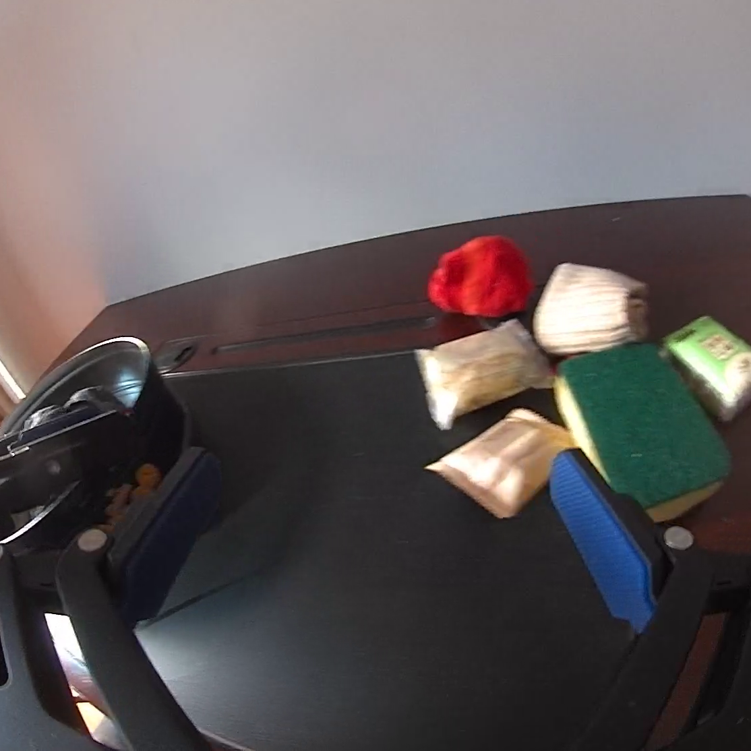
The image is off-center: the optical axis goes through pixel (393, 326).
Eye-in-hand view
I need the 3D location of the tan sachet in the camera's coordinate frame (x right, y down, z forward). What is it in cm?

[5.6, 6.5, 18.7]

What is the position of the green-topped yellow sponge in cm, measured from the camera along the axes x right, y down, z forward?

[12.2, 4.6, 17.0]

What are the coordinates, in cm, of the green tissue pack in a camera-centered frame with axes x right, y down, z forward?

[19.4, 2.1, 18.4]

